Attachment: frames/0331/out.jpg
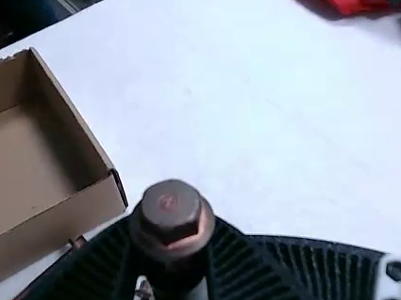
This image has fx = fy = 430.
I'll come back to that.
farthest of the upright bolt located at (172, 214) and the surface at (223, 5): the surface at (223, 5)
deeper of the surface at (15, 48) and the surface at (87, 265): the surface at (15, 48)
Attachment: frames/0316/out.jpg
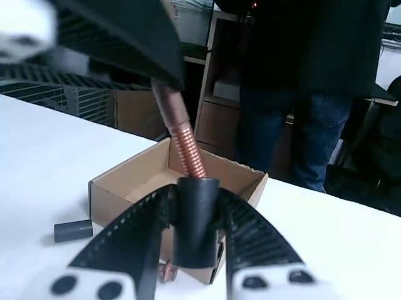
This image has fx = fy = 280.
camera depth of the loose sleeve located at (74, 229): 27.8 centimeters
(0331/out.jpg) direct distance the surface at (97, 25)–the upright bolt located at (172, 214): 36.9 centimeters
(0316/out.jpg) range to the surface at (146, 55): 8.6 centimeters
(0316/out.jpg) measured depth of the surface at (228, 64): 109.5 centimeters
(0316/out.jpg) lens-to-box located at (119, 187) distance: 33.3 centimeters
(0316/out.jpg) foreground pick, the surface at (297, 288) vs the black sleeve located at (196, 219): the surface at (297, 288)
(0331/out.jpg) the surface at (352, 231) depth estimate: 30.1 centimeters
